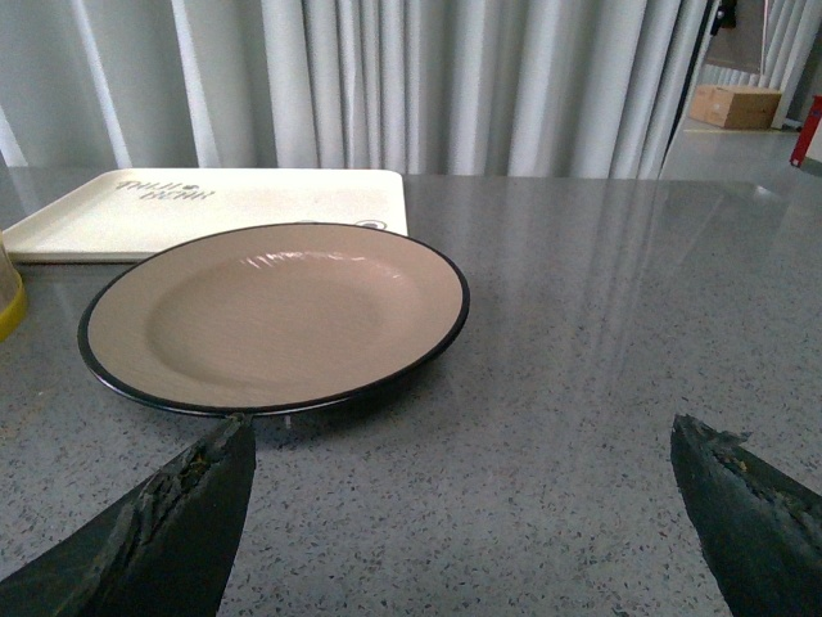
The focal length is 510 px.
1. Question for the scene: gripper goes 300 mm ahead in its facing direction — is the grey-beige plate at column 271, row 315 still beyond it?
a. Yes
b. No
b
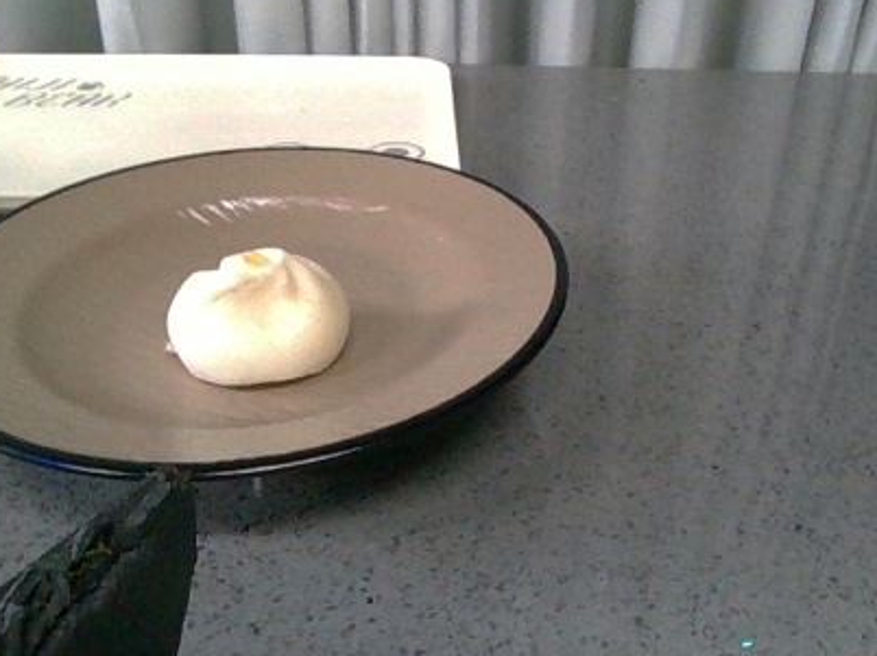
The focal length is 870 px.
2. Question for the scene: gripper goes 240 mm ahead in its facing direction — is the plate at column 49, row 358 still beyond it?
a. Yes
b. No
b
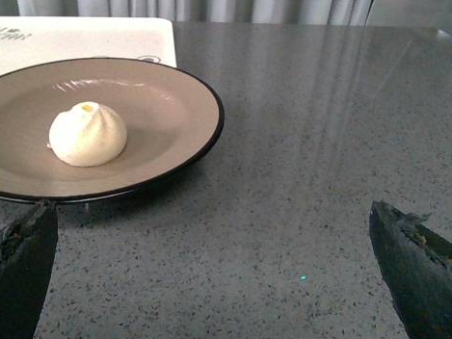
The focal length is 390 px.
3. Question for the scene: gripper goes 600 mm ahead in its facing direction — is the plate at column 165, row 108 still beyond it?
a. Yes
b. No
b
